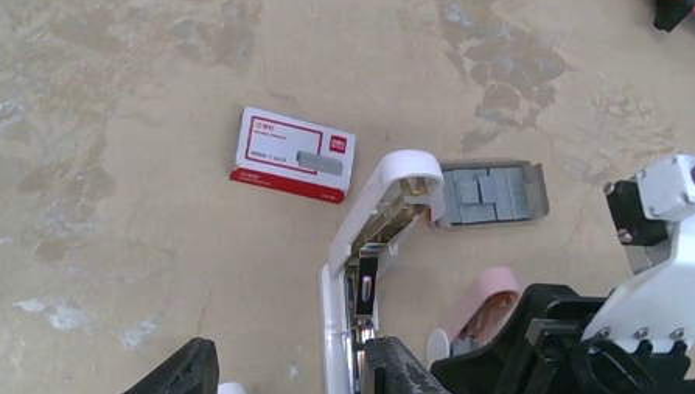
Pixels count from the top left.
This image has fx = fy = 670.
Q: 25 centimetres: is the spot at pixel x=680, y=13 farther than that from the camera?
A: yes
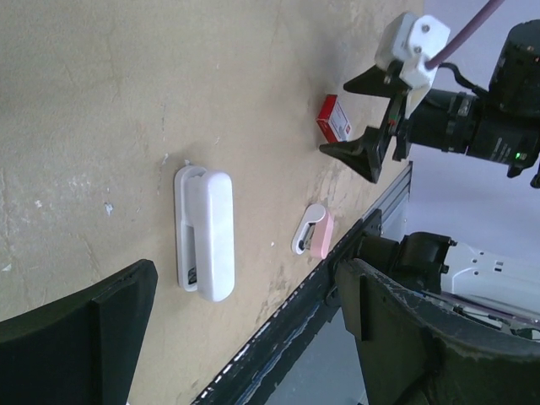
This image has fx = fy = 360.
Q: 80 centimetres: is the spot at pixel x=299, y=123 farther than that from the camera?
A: no
